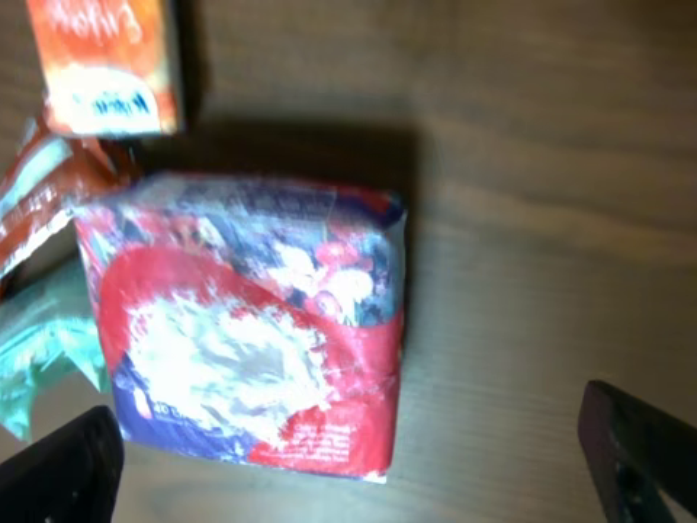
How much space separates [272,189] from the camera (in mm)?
187

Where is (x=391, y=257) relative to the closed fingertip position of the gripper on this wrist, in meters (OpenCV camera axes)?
(0.018, -0.036, 0.073)

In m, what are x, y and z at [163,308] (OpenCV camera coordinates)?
(-0.072, 0.018, 0.180)

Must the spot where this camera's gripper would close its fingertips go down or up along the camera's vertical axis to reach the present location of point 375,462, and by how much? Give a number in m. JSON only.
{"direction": "down", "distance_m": 0.052}

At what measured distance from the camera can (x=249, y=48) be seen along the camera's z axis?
0.645 ft

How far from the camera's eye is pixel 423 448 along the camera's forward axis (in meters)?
0.267

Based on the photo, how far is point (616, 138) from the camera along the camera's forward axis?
0.194m

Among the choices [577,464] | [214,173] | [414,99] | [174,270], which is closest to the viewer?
[174,270]

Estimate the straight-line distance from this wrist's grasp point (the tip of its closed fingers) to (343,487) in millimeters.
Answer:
217

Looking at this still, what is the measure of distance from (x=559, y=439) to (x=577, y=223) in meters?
0.121

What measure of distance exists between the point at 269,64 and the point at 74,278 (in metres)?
0.133

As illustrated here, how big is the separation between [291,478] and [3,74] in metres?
0.265

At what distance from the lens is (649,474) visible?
76 mm

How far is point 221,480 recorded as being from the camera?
0.974ft

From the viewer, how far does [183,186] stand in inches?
7.40

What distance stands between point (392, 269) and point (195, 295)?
0.245ft

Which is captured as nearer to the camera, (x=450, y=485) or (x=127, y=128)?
(x=127, y=128)

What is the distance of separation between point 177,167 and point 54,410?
18.9cm

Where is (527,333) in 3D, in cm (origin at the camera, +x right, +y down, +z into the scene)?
(8.7, 3.5, 23.1)

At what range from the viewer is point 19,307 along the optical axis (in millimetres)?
223

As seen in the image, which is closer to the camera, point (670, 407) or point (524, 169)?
point (524, 169)

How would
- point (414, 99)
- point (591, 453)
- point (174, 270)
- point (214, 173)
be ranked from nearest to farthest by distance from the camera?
point (591, 453) < point (174, 270) < point (414, 99) < point (214, 173)

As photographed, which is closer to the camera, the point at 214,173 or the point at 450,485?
the point at 214,173

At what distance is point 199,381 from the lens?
0.617 feet

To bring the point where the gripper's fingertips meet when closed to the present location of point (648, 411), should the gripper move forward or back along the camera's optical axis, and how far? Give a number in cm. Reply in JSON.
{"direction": "back", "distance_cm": 1.7}

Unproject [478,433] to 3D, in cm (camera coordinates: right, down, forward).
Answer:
(7.1, 9.4, 25.8)

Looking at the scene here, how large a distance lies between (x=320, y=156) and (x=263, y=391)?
4.09 inches
